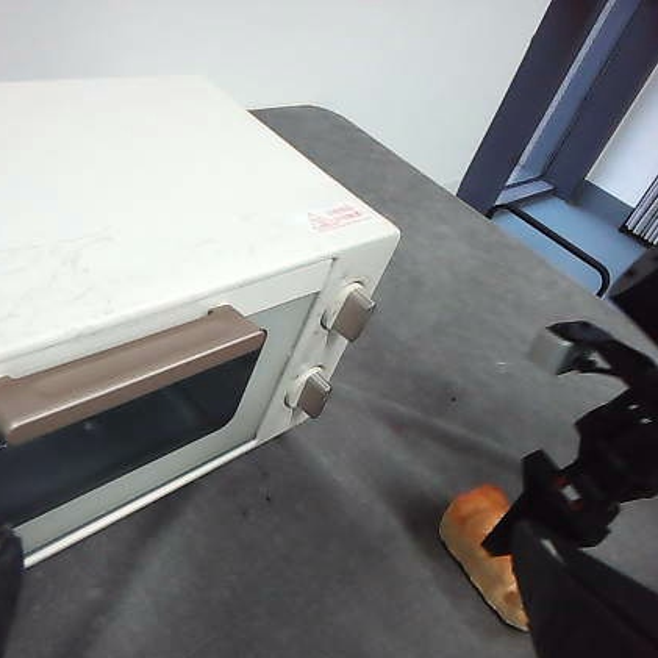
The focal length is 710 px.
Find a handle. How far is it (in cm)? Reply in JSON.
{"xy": [119, 374], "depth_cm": 29.3}
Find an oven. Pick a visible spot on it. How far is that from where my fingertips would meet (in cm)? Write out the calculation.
Where the fingertips would meet: pixel (275, 546), depth ≈ 12.3 cm
Oven: pixel (41, 219), depth ≈ 33.4 cm
Forward = object depth - fingertip depth = 33.4 - 12.3 = 21.1 cm
Right of the fingertips ≈ -10.8 cm
Down from the fingertips ≈ -10.3 cm
Total distance = √(forward² + right² + down²) = √(21.1² + (-10.8)² + (-10.3)²) = 25.8 cm
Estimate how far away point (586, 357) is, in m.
0.440
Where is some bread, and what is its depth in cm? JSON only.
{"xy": [477, 539], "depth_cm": 51.1}
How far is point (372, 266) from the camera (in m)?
0.441
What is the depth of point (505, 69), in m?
1.493
